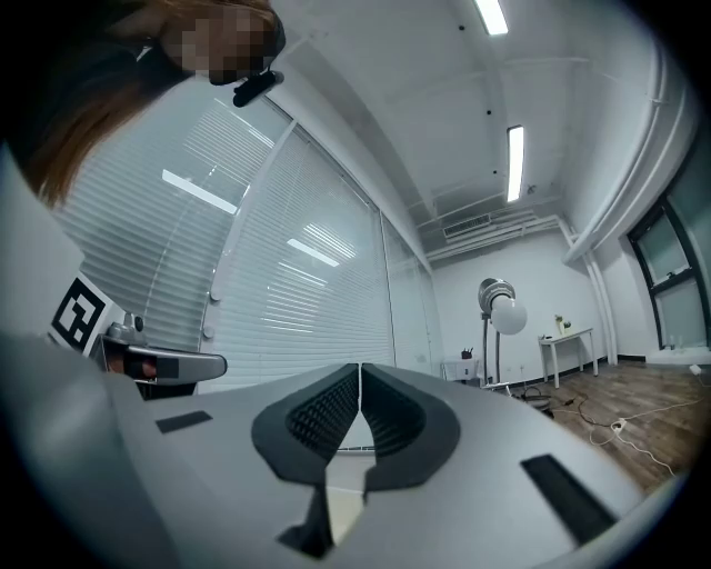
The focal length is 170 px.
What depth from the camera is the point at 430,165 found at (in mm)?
2102

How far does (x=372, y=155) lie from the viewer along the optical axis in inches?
80.09

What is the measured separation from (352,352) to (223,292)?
2.068ft

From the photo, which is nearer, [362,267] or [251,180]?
[251,180]

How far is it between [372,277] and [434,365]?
173.4 cm

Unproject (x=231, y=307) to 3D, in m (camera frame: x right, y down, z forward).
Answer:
(-0.384, 0.074, 0.425)

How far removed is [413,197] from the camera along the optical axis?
2.708 m

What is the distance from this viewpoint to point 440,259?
3.503m

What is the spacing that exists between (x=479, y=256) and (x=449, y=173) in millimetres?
1773

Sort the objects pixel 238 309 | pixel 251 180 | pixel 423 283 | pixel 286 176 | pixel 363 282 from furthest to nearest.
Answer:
pixel 423 283, pixel 363 282, pixel 286 176, pixel 251 180, pixel 238 309

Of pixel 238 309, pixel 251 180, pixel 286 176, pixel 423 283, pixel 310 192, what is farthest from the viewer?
pixel 423 283

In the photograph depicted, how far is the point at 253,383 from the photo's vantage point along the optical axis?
412 millimetres

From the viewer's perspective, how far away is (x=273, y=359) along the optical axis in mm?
491

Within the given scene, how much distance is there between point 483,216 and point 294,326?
334.3cm

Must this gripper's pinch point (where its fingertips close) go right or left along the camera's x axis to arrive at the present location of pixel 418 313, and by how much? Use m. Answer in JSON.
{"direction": "right", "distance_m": 0.673}

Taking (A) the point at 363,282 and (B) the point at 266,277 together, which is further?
(A) the point at 363,282

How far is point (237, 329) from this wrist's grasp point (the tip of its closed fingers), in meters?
0.486

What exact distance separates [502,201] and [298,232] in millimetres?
3808

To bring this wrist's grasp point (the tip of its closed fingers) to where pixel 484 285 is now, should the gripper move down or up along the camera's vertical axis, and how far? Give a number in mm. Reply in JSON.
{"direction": "up", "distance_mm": 49}

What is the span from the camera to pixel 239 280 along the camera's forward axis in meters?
0.463

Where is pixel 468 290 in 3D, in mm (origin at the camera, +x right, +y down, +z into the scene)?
(2113, 160, 2990)

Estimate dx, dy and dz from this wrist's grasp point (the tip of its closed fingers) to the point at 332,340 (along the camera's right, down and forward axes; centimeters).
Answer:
(-12.0, 20.9, 62.2)

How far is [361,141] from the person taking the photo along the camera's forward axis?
72.35 inches

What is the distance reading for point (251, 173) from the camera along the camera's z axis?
0.546 m

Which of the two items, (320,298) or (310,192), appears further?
(310,192)

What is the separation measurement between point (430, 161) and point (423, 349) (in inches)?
100.99

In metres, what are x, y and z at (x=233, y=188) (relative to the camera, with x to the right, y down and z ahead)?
(-0.462, -0.343, 0.478)
